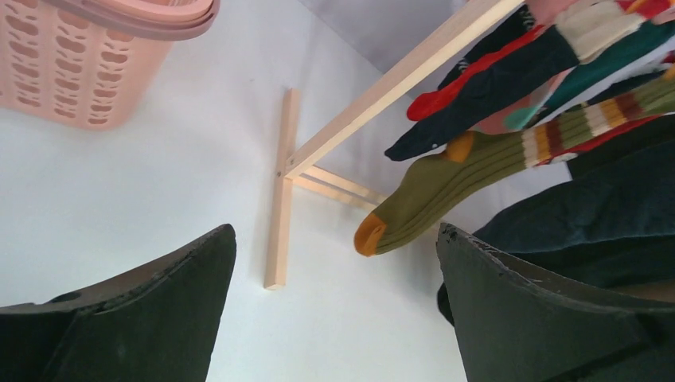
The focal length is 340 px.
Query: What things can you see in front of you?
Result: A plastic laundry basket, a wooden drying rack and several hanging socks, with two dark gripper fingers at the bottom edge.
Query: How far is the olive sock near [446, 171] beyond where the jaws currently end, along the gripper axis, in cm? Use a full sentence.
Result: In the gripper's forward direction, the gap from the tips to the olive sock near [446, 171] measures 15.0 centimetres.
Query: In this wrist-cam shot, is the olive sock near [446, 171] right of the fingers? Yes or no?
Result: Yes
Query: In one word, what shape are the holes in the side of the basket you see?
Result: Oval
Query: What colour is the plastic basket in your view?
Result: Pink
